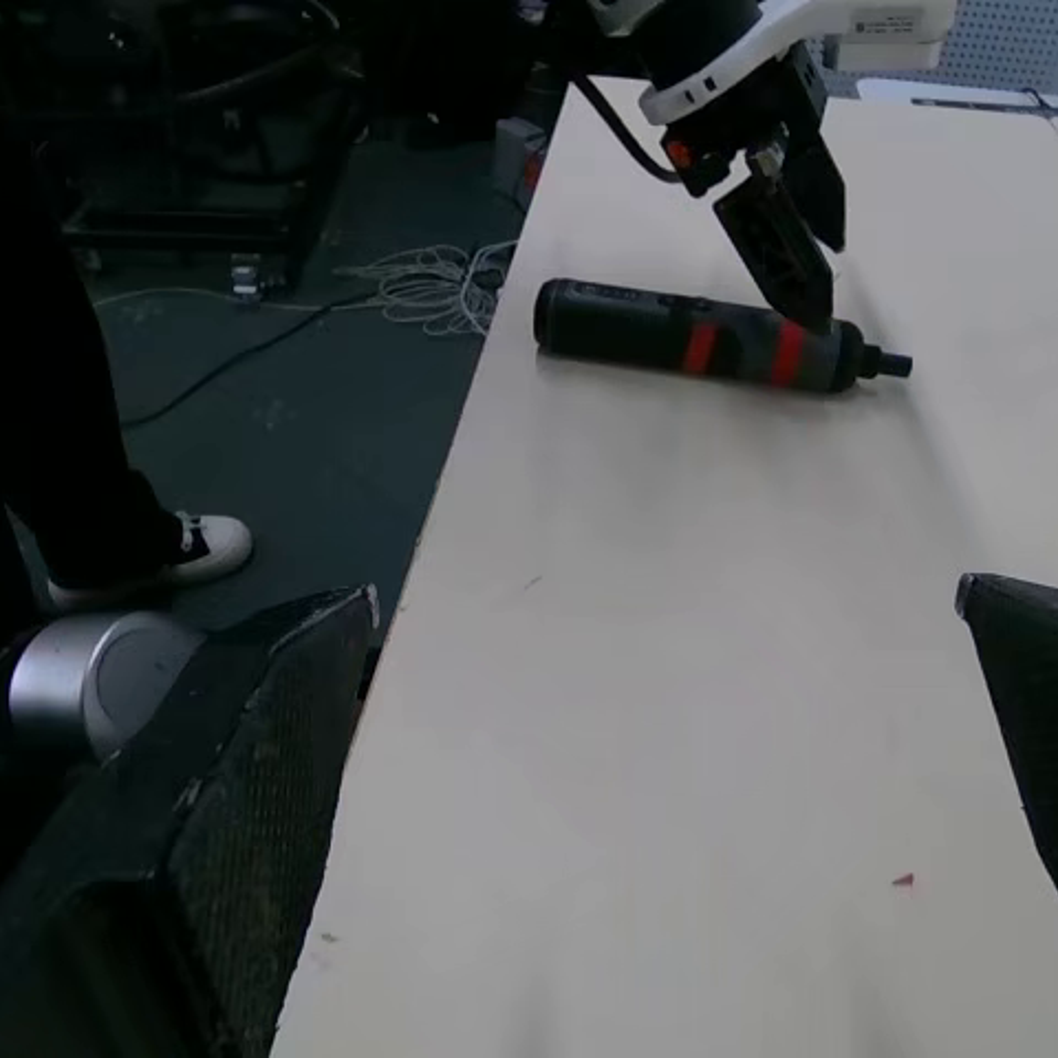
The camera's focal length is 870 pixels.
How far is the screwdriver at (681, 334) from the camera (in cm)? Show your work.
Physical size ≈ 17.4 cm
Edges: (535, 314), (910, 367)
Apparent size = √((910 - 535)² + (367 - 314)²) = 379 px
Distance = focal length × physical size / apparent size = 870 × 17.4 / 379 = 39.9 cm
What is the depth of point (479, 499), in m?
0.342
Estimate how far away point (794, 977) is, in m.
0.224
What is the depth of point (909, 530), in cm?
34.3
